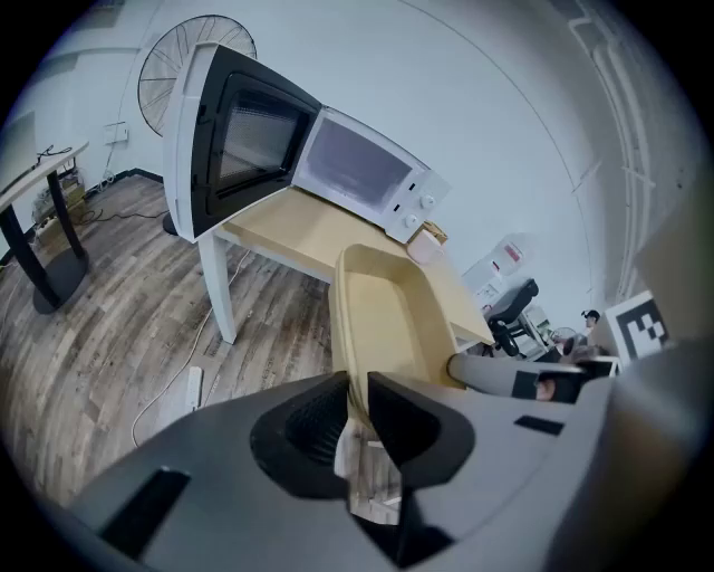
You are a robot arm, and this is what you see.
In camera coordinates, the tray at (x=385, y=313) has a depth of 176mm.
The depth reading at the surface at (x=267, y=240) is 269mm.
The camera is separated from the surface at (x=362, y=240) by 434mm.
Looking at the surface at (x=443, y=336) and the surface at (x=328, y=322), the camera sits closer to the surface at (x=443, y=336).
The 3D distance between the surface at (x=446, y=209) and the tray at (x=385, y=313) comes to 1337mm.
